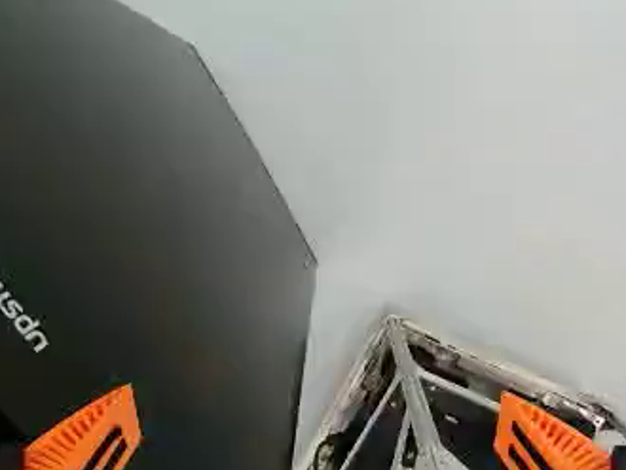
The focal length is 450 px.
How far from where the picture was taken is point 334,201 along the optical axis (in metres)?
0.911

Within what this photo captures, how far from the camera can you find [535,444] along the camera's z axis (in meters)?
0.140

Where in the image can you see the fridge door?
[95,190]

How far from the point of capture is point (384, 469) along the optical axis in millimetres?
656

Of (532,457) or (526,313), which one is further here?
(526,313)

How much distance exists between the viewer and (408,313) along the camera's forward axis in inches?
37.01

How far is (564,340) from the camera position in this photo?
945mm

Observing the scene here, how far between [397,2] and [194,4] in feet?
1.173

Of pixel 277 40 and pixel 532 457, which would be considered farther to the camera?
pixel 277 40

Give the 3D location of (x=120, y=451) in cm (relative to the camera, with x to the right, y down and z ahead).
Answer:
(-7.1, 8.0, 15.7)

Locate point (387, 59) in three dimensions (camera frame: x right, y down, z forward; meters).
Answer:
(0.135, -0.310, 0.871)

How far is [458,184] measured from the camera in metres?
0.897

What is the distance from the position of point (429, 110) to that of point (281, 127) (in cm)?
27.6

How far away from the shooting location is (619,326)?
0.937 meters

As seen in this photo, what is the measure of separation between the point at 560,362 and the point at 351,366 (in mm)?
459

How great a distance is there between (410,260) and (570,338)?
15.49 inches

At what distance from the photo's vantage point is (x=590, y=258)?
0.913 metres
